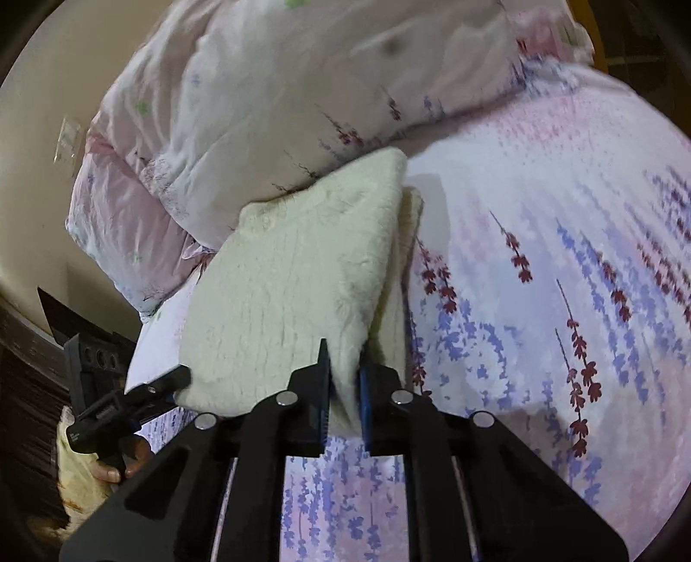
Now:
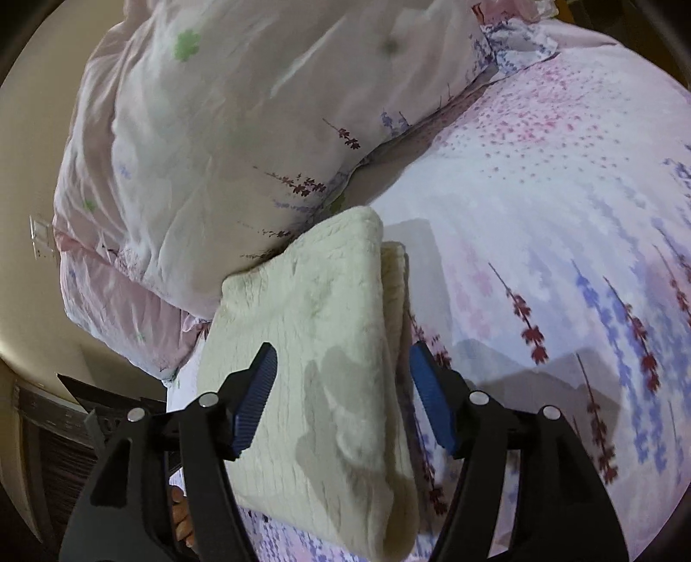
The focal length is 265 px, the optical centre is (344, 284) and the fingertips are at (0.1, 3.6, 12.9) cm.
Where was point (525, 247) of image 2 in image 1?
[519, 203]
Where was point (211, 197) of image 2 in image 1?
[269, 121]
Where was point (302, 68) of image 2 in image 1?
[379, 43]
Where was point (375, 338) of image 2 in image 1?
[389, 242]
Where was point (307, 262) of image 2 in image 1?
[335, 189]
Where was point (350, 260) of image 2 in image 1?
[377, 183]
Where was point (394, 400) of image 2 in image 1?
[401, 289]
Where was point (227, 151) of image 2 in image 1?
[299, 86]
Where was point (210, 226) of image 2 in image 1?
[256, 147]
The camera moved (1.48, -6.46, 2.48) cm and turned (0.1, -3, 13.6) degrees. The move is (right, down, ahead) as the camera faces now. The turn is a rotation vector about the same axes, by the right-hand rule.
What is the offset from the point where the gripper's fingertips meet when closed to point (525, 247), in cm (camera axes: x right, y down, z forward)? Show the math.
Same point in image 1: (519, 203)
Lens distortion: too large to triangulate
Depth ≈ 12.0 cm
Right of the camera ≈ 10.0 cm
Down from the camera ≈ -2.1 cm
Offset = (right, down, depth) − fingertips = (10.0, -2.1, 12.0) − (0.1, 3.6, 12.9) = (9.9, -5.7, -0.9) cm
Would closing now pinch that exact spot? no
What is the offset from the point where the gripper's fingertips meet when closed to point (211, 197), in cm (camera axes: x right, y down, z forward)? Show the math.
Same point in image 1: (269, 121)
Lens distortion: too large to triangulate
Depth ≈ 19.2 cm
Right of the camera ≈ -11.1 cm
Down from the camera ≈ -7.2 cm
Offset = (right, down, depth) − fingertips = (-11.1, -7.2, 19.2) − (0.1, 3.6, 12.9) = (-11.2, -10.8, 6.3) cm
Would closing now pinch that exact spot? no
